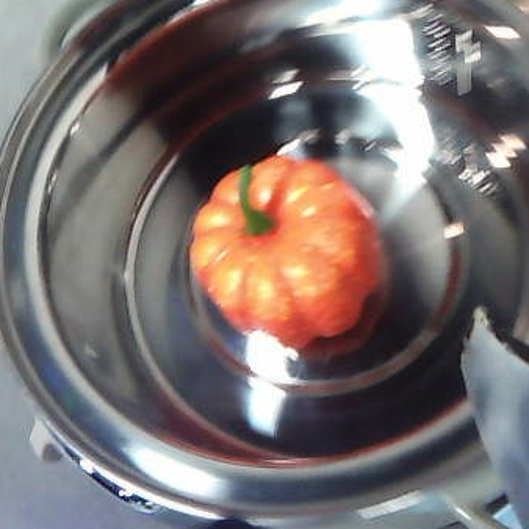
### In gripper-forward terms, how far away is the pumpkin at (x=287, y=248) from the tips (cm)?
Around 13.2cm to go.

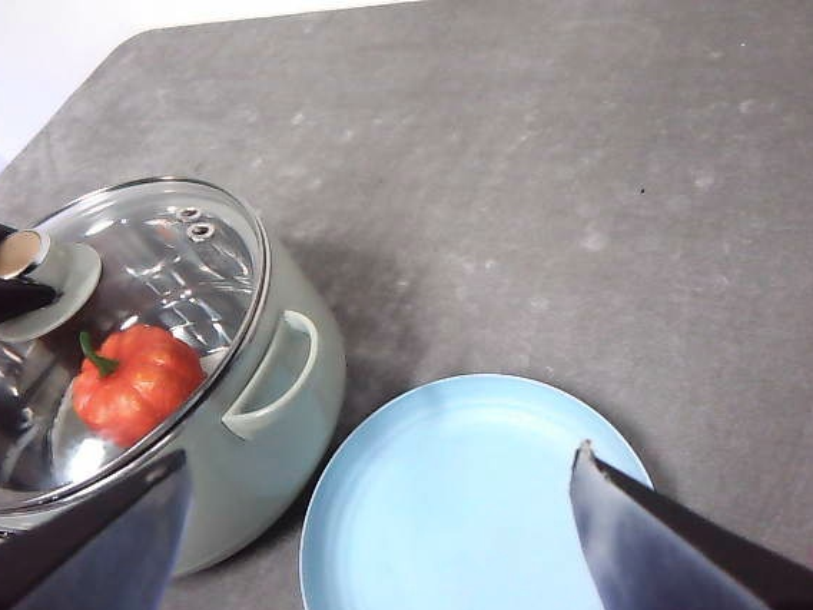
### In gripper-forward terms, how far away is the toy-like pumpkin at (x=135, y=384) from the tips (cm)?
Around 23.4cm to go.

